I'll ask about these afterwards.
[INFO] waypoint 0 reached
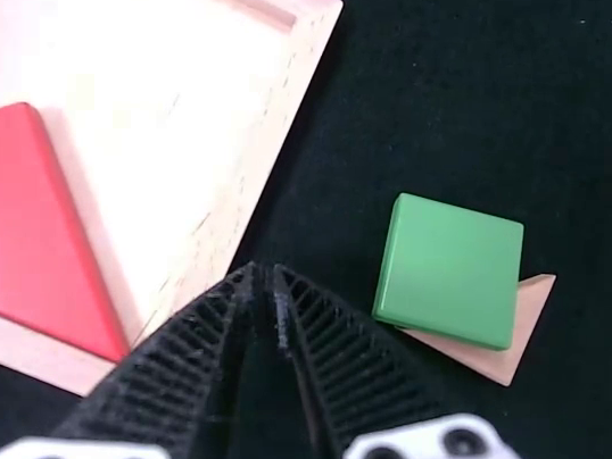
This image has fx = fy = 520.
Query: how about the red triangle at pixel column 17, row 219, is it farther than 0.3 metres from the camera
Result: No.
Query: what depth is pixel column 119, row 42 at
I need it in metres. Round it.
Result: 0.14 metres.
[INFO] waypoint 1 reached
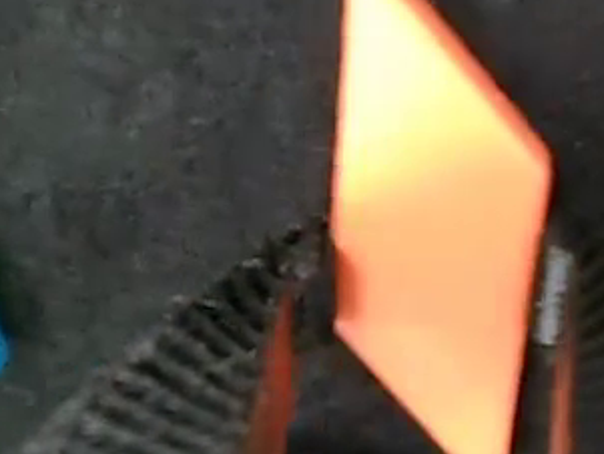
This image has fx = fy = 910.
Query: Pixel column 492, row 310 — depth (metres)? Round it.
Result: 0.12 metres.
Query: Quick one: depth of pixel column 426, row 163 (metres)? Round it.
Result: 0.11 metres.
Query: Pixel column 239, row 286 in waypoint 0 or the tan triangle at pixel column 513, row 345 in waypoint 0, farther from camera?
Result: The tan triangle at pixel column 513, row 345 in waypoint 0.
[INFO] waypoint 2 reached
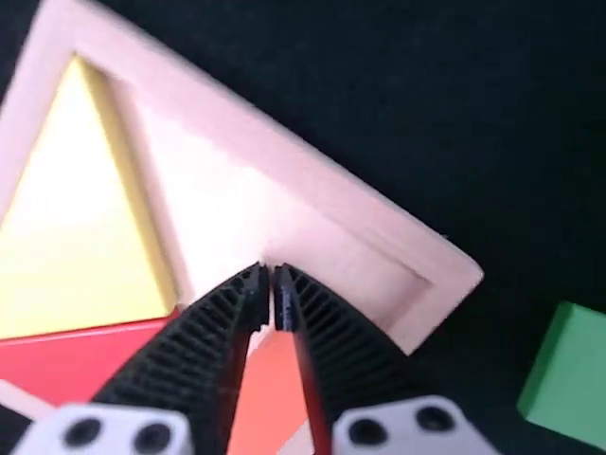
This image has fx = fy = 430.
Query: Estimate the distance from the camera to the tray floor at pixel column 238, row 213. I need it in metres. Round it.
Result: 0.13 metres.
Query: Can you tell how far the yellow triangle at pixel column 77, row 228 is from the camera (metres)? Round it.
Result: 0.12 metres.
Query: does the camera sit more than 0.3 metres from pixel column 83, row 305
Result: No.
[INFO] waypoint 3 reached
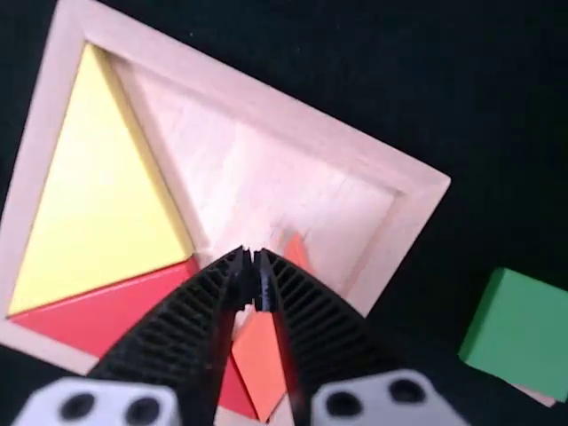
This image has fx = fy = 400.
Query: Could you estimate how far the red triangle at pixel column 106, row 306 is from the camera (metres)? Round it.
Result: 0.14 metres.
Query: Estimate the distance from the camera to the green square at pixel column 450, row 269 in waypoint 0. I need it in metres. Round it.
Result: 0.14 metres.
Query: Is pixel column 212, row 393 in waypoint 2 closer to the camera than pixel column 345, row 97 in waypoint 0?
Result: Yes.
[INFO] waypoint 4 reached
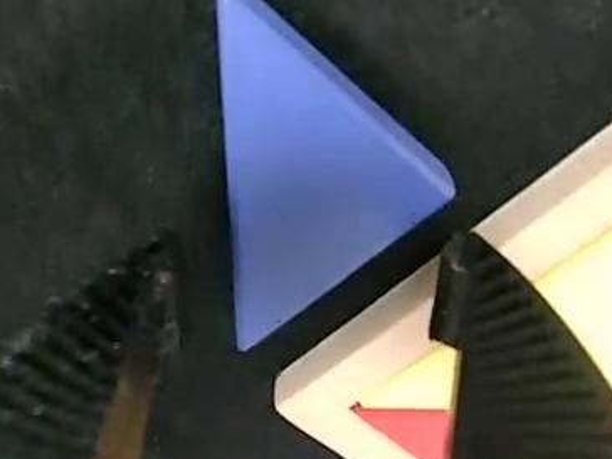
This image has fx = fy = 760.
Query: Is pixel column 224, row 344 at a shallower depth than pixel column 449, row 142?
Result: No.
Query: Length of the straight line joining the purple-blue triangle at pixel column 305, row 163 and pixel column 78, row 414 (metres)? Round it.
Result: 0.05 metres.
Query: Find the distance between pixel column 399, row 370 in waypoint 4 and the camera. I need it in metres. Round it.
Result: 0.14 metres.
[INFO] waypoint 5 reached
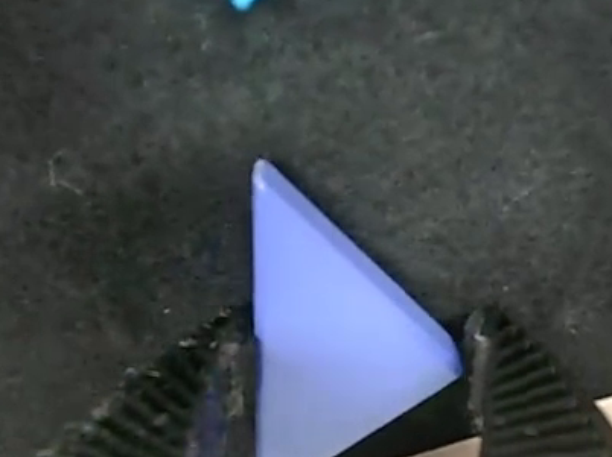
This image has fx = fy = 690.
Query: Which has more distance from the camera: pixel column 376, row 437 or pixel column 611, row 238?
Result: Pixel column 376, row 437.
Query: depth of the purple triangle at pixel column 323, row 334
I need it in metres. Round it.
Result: 0.11 metres.
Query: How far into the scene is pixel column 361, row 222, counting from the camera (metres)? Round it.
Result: 0.11 metres.
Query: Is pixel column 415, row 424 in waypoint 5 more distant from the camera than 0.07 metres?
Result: Yes.
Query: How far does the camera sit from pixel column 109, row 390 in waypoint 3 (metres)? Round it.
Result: 0.07 metres.
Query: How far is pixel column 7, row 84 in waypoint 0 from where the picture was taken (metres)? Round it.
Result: 0.13 metres.
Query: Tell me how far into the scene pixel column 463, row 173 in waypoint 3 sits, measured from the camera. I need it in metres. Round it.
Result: 0.13 metres.
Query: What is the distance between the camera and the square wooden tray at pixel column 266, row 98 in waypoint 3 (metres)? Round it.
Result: 0.12 metres.
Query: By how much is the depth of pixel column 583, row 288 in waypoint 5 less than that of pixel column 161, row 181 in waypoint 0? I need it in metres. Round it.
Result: 0.02 metres.
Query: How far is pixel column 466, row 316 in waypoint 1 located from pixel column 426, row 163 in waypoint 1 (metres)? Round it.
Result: 0.02 metres.
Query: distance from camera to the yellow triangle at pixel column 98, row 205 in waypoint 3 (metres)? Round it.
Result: 0.13 metres.
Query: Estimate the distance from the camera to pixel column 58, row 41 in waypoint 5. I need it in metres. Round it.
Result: 0.09 metres.
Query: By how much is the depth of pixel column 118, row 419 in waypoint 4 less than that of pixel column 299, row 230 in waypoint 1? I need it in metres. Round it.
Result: 0.02 metres.
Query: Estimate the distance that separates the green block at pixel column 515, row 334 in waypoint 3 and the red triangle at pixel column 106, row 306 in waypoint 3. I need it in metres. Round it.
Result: 0.14 metres.
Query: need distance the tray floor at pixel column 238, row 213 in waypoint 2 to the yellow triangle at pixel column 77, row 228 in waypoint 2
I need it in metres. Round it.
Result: 0.04 metres.
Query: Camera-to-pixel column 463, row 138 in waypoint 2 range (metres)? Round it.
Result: 0.11 metres.
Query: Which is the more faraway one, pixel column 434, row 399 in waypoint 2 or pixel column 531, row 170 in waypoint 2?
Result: Pixel column 531, row 170 in waypoint 2.
